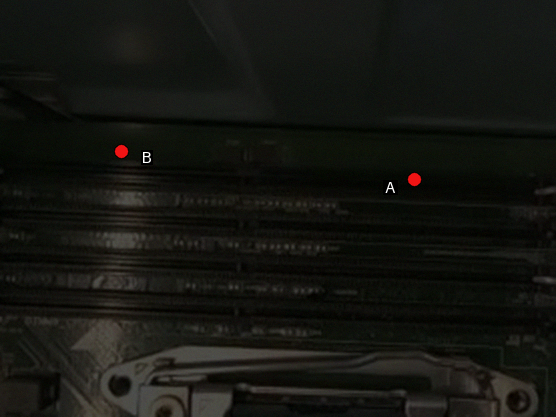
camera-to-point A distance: 7.4 inches
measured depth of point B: 7.7 inches
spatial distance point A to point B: 2.8 inches
